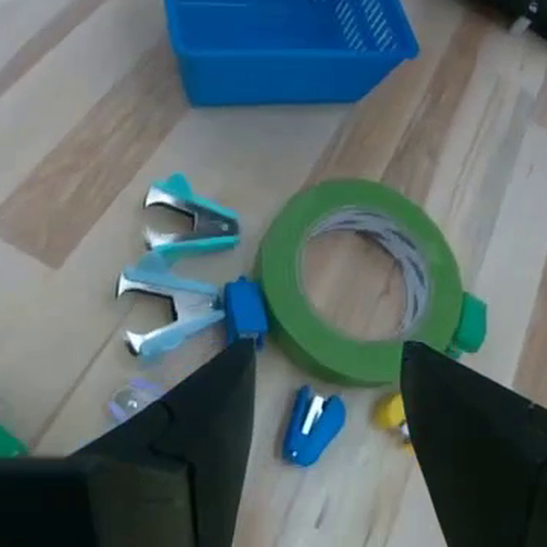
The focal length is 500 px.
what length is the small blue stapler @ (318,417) about 1.3 in
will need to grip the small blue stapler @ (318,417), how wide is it about 0.9 in
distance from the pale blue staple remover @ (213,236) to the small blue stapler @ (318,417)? about 4.4 in
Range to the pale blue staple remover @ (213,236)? about 10.8 in
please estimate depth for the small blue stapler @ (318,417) about 9.9 in
